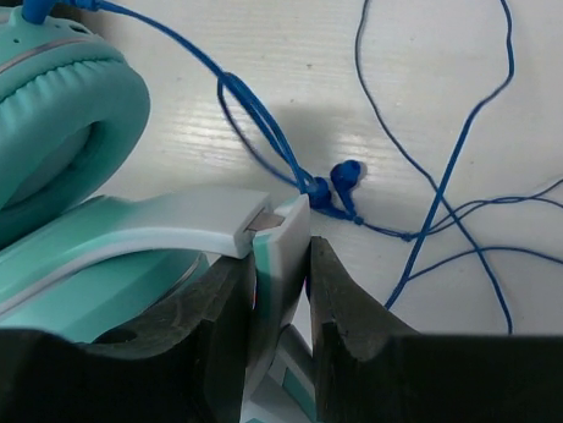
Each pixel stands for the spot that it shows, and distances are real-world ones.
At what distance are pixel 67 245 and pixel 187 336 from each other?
7.7cm

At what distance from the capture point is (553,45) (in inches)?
9.61

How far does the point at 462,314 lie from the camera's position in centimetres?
26.9

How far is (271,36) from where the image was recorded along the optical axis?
0.954ft

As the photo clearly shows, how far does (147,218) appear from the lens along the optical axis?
0.453 feet

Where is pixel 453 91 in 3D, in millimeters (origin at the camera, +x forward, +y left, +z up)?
(261, -96, 67)

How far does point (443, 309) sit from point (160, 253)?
18.5cm

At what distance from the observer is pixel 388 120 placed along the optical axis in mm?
273

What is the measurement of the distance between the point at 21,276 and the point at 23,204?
30 mm

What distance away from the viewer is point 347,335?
0.253 ft

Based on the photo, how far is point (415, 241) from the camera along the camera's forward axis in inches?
10.76

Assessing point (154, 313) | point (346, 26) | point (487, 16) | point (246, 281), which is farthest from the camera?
point (346, 26)

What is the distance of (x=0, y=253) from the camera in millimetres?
140

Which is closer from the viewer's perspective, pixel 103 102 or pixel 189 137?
pixel 103 102

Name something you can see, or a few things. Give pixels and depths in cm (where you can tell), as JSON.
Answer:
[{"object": "thin blue cable", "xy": [436, 181]}, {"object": "teal ear cup", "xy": [9, 132], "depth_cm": 12.3}]

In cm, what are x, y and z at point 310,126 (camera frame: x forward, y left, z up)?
(28.7, -1.8, 5.1)

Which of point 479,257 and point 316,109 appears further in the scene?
point 316,109

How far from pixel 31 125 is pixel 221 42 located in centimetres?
19.7
